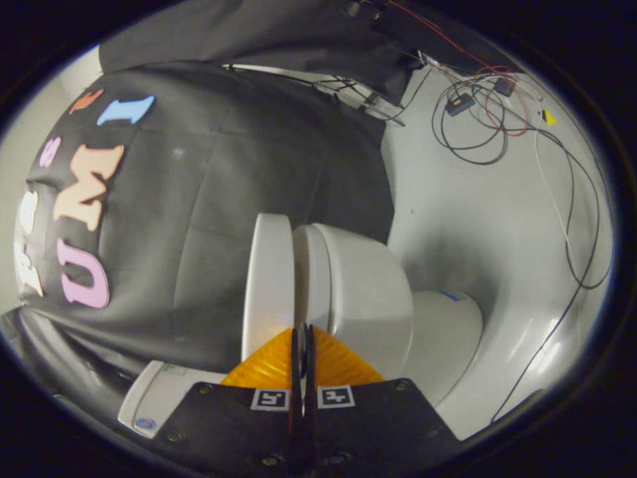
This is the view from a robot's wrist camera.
<question>For the spot at (462, 184) and the spot at (179, 297), which is farther from the camera?</question>
<answer>The spot at (179, 297), I'd say.</answer>
<question>Measure how far the spot at (206, 247) and the spot at (462, 184) are from each other.</question>
<answer>~80.9 centimeters</answer>
<question>Tell me if the spot at (405, 212) is farther away than the spot at (448, 201).</question>
<answer>yep</answer>
<question>Based on this photo, what's the distance between the spot at (448, 201) and the spot at (179, 297)?</question>
<answer>I'd say 95.0 centimeters.</answer>
